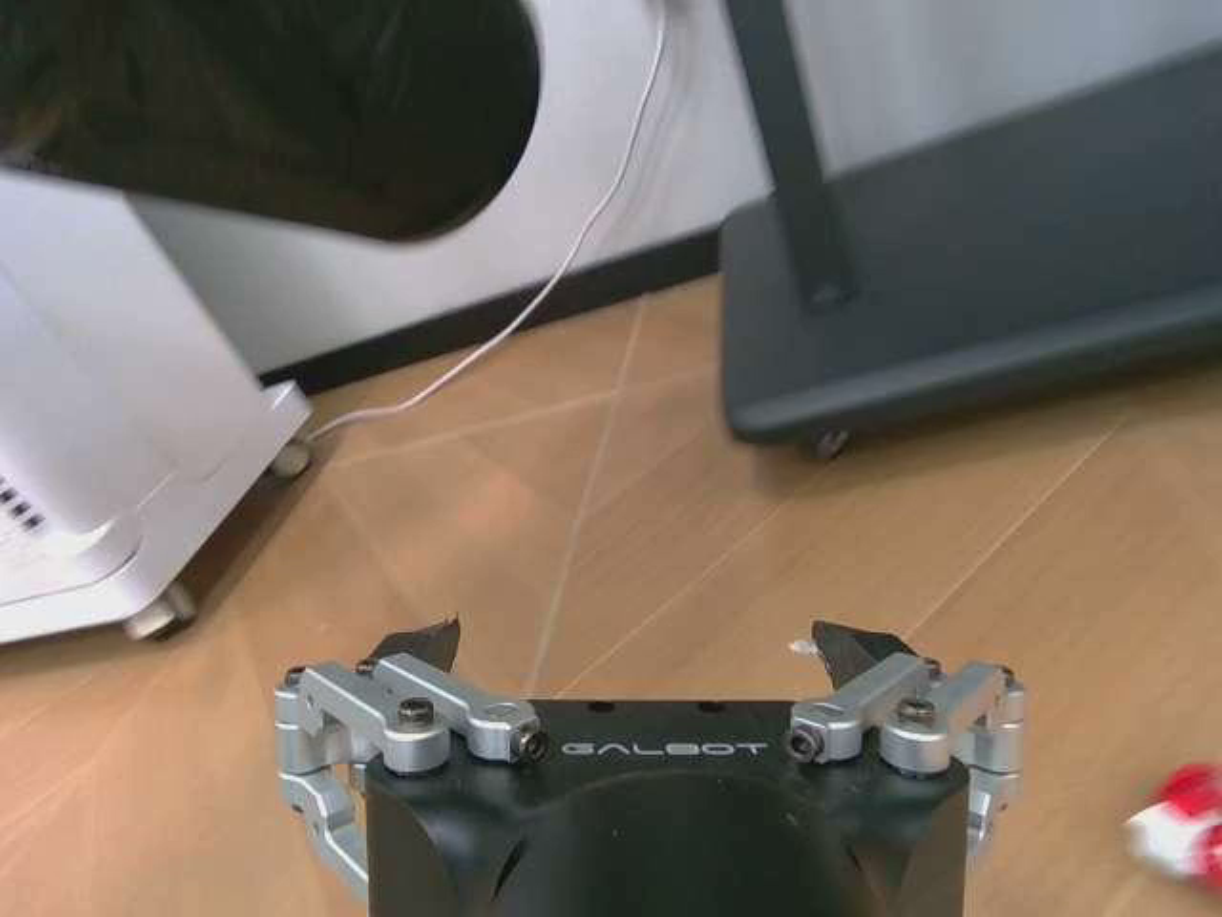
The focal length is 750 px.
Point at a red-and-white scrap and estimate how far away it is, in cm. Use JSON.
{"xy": [1184, 831], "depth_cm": 27.7}
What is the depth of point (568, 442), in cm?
73.4
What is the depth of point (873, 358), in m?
0.49
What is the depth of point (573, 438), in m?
0.74
